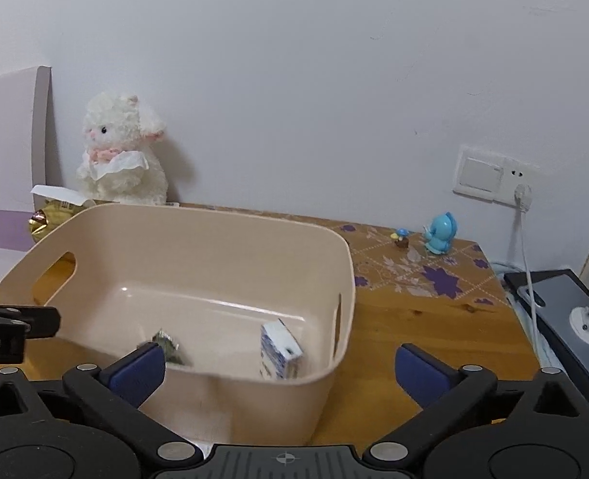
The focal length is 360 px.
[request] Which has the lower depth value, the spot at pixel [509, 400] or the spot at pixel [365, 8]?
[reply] the spot at pixel [509, 400]
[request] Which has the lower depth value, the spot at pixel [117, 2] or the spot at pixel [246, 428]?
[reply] the spot at pixel [246, 428]
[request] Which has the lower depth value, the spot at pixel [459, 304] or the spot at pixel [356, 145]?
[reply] the spot at pixel [459, 304]
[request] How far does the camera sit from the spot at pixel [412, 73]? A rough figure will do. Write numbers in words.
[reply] fifty-two centimetres
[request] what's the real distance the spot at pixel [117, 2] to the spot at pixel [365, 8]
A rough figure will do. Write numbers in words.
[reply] forty-two centimetres
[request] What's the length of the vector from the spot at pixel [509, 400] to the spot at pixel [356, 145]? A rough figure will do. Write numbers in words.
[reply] fifty-five centimetres
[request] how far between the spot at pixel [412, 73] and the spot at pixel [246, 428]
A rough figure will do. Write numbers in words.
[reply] fifty-four centimetres
